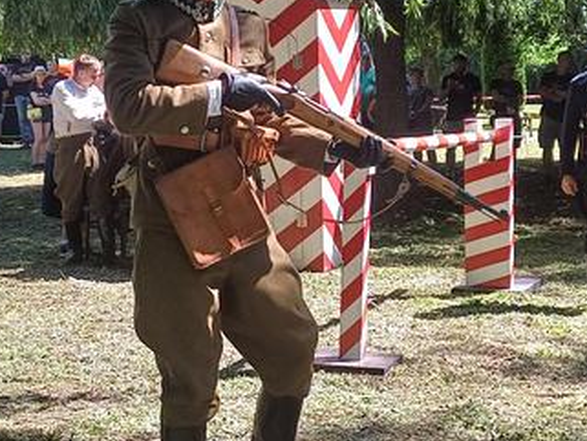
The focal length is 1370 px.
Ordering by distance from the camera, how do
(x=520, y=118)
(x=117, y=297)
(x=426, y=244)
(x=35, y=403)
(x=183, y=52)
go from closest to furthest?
(x=183, y=52) < (x=35, y=403) < (x=117, y=297) < (x=426, y=244) < (x=520, y=118)

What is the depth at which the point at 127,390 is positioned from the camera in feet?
24.4

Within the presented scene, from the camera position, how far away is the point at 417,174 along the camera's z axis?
17.7ft

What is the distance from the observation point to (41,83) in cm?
2261

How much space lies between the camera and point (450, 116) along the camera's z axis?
68.1 ft

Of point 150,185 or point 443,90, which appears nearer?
point 150,185

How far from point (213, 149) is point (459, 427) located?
2.57 metres

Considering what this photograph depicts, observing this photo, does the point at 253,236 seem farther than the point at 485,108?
No

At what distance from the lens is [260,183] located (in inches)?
191

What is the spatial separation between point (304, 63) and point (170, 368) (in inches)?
268

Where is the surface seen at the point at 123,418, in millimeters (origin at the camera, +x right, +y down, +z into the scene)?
(-837, 973, 6823)

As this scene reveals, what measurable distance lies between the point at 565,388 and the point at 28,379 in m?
2.99

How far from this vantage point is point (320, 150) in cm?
501

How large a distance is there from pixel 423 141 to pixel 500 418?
216 centimetres

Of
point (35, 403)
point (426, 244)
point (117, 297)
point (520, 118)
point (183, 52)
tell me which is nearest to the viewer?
point (183, 52)

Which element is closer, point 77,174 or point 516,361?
point 516,361

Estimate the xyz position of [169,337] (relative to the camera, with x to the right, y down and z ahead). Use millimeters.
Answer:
(-413, 389, 4593)

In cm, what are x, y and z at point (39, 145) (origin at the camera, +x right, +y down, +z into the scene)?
(-400, -118, 2179)

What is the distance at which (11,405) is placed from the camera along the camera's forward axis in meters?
7.17

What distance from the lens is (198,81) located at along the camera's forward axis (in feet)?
14.8

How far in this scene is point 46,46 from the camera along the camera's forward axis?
1511 cm

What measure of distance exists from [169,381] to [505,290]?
20.3 ft

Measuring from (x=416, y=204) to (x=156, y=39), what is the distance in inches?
448
